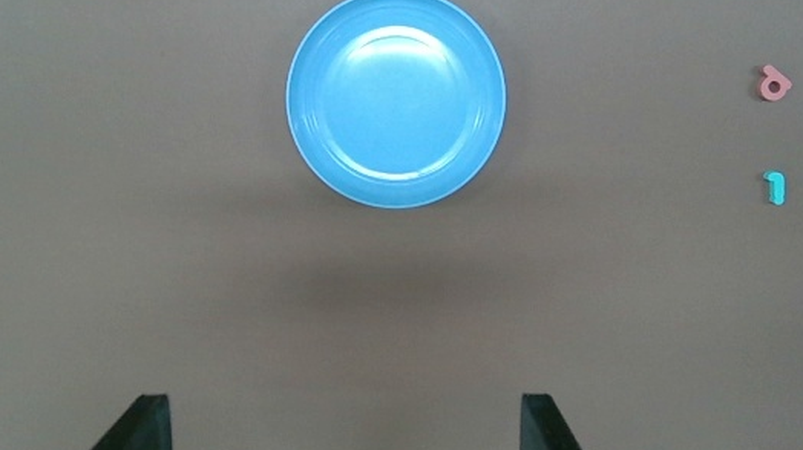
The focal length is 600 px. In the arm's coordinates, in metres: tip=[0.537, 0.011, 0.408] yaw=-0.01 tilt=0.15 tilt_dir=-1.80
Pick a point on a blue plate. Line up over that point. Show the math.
Blue plate: pixel (396, 98)
Where the gripper would land: (387, 150)
Error right in the picture ≈ 0.010 m
Error up in the picture ≈ 0.048 m
Picture right, in the arm's axes = (cos(yaw), sin(yaw)) = (cos(-0.01), sin(-0.01)) = (1.000, -0.010)
Picture up, in the arm's axes = (-sin(yaw), cos(yaw)) = (0.010, 1.000)
Move = error right * picture right + error up * picture up = 0.010 * (1.000, -0.010) + 0.048 * (0.010, 1.000) = (0.010, 0.048) m
New position = tip + move = (0.537, 0.011) + (0.010, 0.048) = (0.547, 0.059) m
Length of the move = sqrt(0.010^2 + 0.048^2) = 0.049 m
Lined up already (within 0.02 m)? 0.049 >= 0.02, so no
